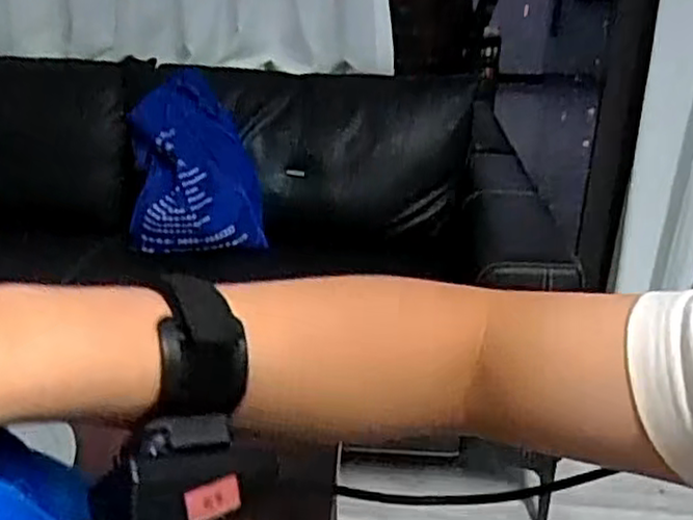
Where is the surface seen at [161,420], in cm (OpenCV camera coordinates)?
(-7.0, 6.1, 28.2)

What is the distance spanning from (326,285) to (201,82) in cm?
136.9

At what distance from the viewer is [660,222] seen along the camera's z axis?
2035 mm

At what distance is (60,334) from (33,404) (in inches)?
1.02

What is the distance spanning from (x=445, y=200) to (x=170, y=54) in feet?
2.59

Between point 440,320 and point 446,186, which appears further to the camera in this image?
point 446,186

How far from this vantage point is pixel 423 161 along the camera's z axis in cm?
180.7

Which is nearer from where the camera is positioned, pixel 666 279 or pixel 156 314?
pixel 156 314

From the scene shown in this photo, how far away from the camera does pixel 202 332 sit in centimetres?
27.3

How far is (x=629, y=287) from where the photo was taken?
2.10 m

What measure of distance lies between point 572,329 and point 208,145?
1336 mm

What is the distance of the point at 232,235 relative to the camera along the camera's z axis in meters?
1.65

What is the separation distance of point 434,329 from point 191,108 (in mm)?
1349

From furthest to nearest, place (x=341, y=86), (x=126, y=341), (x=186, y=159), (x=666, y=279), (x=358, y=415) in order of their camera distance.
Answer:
1. (x=666, y=279)
2. (x=341, y=86)
3. (x=186, y=159)
4. (x=358, y=415)
5. (x=126, y=341)

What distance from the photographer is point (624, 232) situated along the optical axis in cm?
208.8

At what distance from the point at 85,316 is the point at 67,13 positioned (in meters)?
1.78

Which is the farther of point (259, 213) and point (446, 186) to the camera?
point (446, 186)

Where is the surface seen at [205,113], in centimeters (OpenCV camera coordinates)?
(-30.2, -31.2, 158.8)

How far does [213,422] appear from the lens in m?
0.29

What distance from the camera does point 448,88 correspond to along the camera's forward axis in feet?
6.10

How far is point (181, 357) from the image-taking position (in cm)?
27.3

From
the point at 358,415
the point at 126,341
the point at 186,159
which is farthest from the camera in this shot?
the point at 186,159

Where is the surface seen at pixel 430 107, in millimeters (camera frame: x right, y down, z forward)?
(207, -375, 1839)
